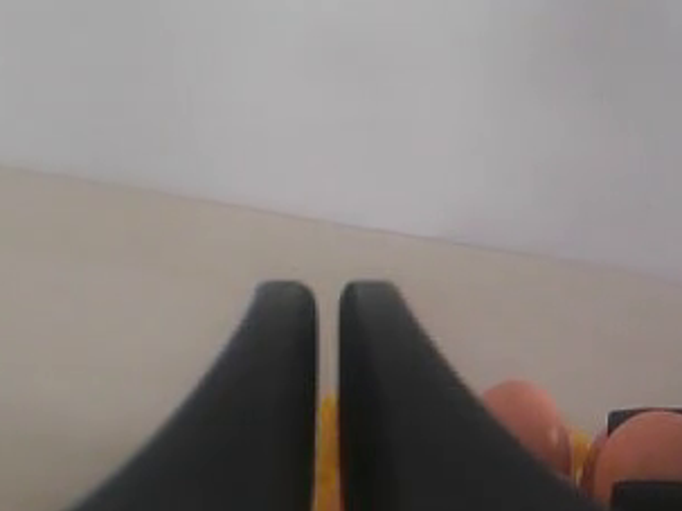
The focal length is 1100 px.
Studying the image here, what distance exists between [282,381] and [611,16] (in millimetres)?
594

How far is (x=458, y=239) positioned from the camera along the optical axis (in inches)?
28.84

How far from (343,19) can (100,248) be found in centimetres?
19.6

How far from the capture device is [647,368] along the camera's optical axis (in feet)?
2.05

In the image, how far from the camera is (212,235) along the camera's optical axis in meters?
0.68

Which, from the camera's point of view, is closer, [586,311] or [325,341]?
[325,341]

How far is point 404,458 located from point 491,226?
65.2 cm

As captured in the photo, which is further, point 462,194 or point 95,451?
point 462,194

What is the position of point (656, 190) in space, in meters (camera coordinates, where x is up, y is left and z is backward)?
(0.042, -0.200, -0.707)

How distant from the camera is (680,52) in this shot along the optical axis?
65.6 cm

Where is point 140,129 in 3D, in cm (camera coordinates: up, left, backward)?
(8.0, 12.7, -69.7)

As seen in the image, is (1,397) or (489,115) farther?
(489,115)

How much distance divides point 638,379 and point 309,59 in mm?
264

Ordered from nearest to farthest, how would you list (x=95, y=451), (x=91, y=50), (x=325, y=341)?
1. (x=325, y=341)
2. (x=95, y=451)
3. (x=91, y=50)

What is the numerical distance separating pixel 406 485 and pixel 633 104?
2.069 ft

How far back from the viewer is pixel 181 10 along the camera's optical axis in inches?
25.86

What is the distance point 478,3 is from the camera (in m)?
0.65

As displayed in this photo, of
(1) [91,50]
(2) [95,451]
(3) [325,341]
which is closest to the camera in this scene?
(3) [325,341]

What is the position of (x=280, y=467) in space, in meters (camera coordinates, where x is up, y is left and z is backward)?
(-0.015, 0.004, -0.082)

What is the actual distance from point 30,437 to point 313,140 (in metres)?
0.29

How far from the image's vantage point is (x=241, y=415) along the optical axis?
0.09 meters

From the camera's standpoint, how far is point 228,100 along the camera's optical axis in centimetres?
68.4

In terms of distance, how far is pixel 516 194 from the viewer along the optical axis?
0.71 m
